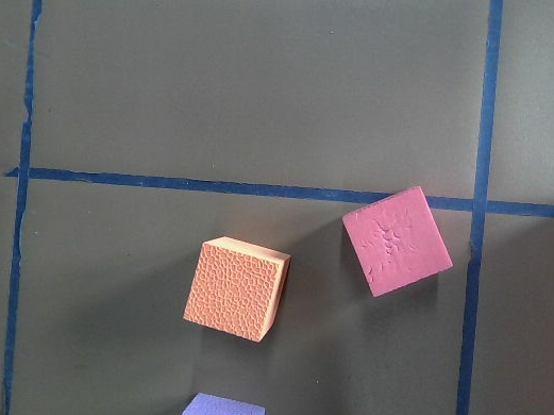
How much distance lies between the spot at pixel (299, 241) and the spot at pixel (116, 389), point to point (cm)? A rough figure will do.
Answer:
21
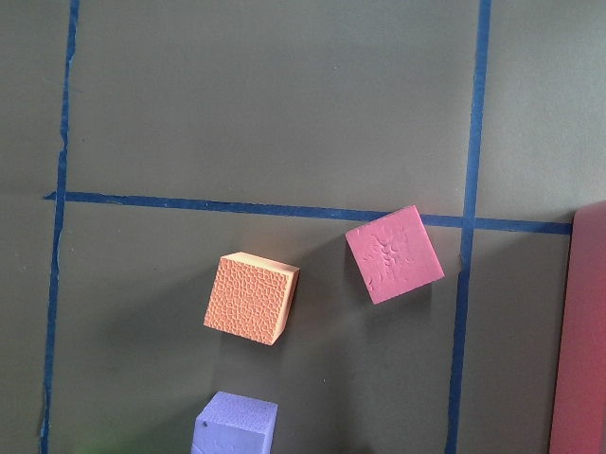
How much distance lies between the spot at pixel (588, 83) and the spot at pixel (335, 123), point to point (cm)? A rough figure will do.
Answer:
22
